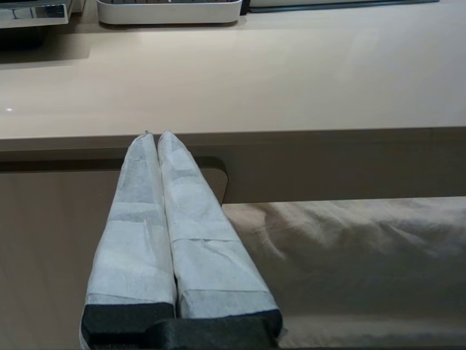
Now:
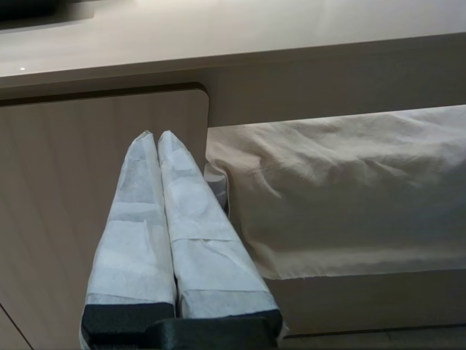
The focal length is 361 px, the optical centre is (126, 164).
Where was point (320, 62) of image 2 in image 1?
[368, 144]
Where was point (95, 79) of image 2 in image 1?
[88, 148]
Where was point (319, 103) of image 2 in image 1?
[355, 185]
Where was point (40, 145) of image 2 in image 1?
[13, 216]
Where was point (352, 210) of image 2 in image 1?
[361, 276]
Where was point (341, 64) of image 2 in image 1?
[392, 147]
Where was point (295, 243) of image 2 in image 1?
[297, 309]
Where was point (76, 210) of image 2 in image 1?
[54, 281]
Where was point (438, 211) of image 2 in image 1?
[454, 282]
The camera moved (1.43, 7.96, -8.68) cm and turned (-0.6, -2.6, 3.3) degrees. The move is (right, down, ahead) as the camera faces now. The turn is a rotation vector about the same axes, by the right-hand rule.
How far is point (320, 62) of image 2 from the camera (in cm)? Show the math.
In image 1: (368, 144)
Lens distortion: small
Corrected for the turn = (368, 144) rotated by (0.6, 2.6, -3.3) degrees = (391, 125)
Shift in x = 391 − 320 = 71 px
Pixels from centre = 391 − 126 = 265 px
Depth = (focal length × move right − pixels from centre × move ahead) ÷ shift = (361 × 1.43 − 265 × (-8.68)) ÷ 71 = (516.23 − (-2300.2)) ÷ 71 = 2816.43 ÷ 71 = 39.7 cm
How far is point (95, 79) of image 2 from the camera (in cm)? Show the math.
In image 1: (88, 148)
Lens distortion: small
Corrected for the turn = (88, 148) rotated by (0.6, 2.6, -3.3) degrees = (104, 146)
Shift in y = 146 − 79 = 67 px
Pixels from centre = 146 − 164 = -18 px
Depth = (focal length × move down − pixels from centre × move ahead) ÷ shift = (361 × 7.96 − (-18) × (-8.68)) ÷ 67 = (2873.56 − 156.24) ÷ 67 = 2717.32 ÷ 67 = 40.6 cm
